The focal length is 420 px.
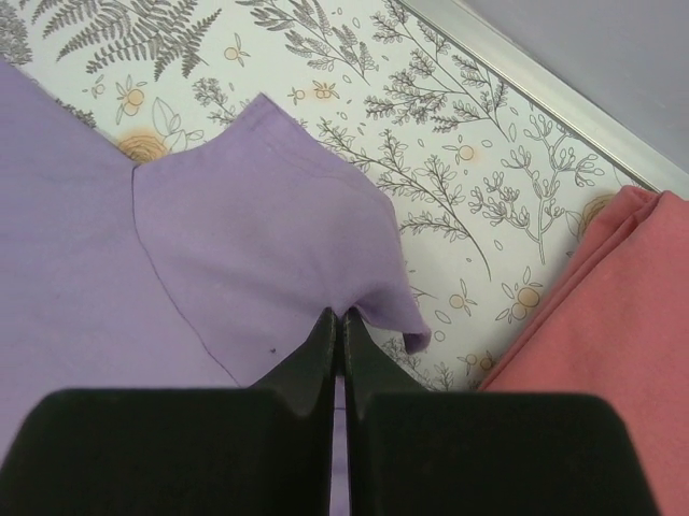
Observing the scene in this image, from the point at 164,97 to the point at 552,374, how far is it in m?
0.276

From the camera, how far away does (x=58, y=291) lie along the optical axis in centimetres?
25.8

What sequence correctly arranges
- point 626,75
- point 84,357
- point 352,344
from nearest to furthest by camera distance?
point 352,344 < point 626,75 < point 84,357

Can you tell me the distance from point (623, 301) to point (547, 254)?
55 millimetres

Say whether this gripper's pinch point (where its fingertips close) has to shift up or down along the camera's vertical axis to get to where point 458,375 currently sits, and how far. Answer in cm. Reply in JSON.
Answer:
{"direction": "down", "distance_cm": 4.7}

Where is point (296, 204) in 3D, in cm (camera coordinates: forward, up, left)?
(24.1, 3.3, 2.7)

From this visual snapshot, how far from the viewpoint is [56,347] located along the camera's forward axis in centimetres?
25.6

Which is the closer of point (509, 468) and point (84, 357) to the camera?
point (509, 468)

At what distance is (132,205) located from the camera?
257 mm

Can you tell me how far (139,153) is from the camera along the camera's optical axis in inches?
10.39

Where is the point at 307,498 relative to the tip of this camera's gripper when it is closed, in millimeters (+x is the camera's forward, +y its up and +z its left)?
(-89, -14, 4)

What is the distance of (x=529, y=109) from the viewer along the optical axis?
0.255 meters

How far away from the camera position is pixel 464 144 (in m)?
0.255

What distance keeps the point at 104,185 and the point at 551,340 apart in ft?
0.890

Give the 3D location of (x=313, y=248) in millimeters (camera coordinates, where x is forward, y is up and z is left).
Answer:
(233, 8, 17)

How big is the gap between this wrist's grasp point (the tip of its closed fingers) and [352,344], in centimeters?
4.3

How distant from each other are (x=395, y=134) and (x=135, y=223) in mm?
167

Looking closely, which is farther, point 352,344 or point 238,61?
point 238,61

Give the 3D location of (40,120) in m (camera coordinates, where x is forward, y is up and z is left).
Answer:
(0.267, 0.091, 0.195)

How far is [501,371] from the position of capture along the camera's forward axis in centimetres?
22.1

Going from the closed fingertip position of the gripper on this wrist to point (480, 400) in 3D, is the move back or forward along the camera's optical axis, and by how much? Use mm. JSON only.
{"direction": "back", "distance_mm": 116}

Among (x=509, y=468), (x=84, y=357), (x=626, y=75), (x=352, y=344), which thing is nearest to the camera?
(x=509, y=468)

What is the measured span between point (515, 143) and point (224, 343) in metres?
0.211

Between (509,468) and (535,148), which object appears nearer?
(509,468)

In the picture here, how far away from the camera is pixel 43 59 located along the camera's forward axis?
10.64 inches

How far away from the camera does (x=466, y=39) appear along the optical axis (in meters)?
0.259

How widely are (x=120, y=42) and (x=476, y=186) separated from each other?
9.59 inches
